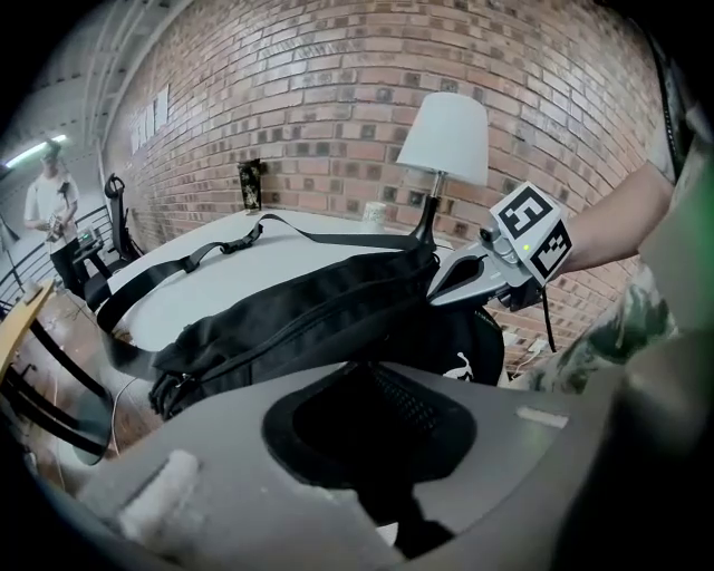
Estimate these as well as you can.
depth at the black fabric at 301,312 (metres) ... 0.138
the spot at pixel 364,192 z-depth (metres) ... 0.510
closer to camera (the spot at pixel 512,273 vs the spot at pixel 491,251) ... spot at pixel 512,273
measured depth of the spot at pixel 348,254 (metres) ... 0.351
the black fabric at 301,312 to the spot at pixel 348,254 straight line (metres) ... 0.231
